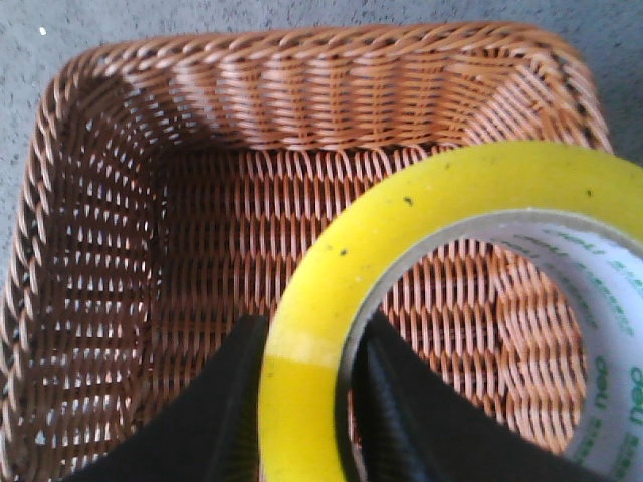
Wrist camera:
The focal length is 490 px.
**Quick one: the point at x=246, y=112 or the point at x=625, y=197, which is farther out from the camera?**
the point at x=246, y=112

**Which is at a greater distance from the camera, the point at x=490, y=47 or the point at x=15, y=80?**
the point at x=15, y=80

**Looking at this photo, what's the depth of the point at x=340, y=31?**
22.7 centimetres

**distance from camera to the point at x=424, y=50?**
22.6 centimetres

